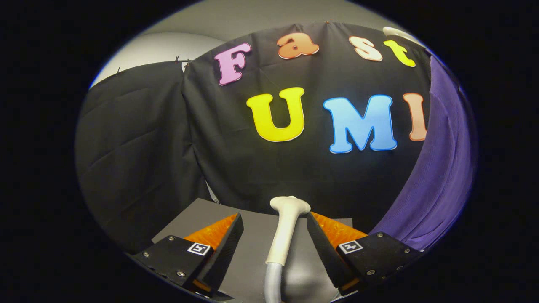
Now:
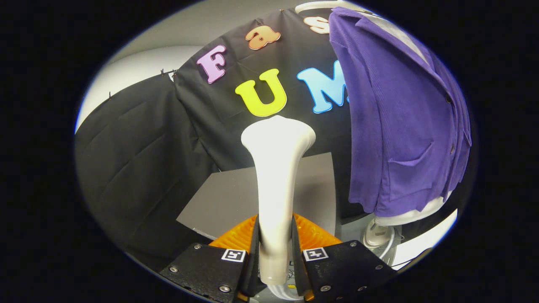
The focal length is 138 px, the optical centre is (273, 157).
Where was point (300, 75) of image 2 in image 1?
[327, 103]
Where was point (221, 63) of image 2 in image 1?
[241, 65]
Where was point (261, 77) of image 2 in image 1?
[281, 94]
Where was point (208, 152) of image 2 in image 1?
[198, 163]
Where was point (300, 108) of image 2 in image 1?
[317, 143]
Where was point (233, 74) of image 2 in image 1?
[250, 81]
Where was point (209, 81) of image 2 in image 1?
[221, 82]
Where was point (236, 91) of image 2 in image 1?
[248, 102]
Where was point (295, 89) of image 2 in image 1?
[317, 118]
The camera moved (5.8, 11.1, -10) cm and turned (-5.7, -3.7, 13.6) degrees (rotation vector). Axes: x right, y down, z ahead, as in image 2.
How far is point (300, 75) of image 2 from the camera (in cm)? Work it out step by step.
In image 1: (327, 103)
Lens distortion: too large to triangulate
Depth ≈ 59.4 cm
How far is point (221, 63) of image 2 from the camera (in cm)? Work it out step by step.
In image 1: (241, 65)
Lens distortion: too large to triangulate
Depth ≈ 65.0 cm
